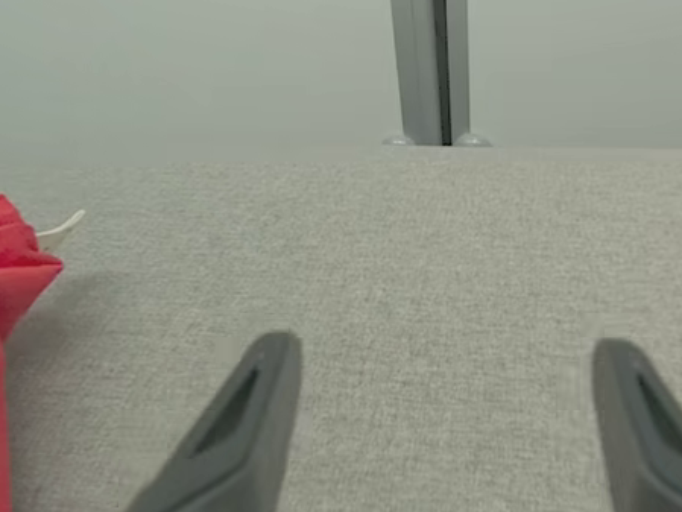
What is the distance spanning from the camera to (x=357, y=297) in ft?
0.89

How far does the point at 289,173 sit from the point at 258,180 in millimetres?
15

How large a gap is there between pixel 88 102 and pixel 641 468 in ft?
2.51

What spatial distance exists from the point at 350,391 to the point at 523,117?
49.8 cm

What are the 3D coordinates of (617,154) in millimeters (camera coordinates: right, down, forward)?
(139, -52, 367)

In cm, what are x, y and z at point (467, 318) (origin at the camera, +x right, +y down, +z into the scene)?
(4.3, 2.1, 25.1)

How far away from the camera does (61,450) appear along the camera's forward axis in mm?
223

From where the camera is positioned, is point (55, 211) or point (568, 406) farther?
point (55, 211)

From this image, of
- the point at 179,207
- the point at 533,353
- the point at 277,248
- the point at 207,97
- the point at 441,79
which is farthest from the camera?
the point at 207,97

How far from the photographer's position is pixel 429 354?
9.36 inches

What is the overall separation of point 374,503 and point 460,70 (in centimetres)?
53.3

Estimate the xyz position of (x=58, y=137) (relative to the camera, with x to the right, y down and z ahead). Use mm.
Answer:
(-278, -116, 800)

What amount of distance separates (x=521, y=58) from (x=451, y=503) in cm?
52.7

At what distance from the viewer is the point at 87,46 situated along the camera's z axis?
2.429 ft

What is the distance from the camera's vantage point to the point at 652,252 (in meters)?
0.28

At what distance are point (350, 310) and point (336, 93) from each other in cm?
46.6

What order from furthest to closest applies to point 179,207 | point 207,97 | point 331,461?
point 207,97 → point 179,207 → point 331,461

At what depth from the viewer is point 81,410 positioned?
0.24m

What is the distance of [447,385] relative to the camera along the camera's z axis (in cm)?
22.4

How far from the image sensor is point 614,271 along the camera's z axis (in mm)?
266

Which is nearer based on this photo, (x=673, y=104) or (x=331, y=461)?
(x=331, y=461)

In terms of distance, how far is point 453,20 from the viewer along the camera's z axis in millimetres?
641

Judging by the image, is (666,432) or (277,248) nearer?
(666,432)
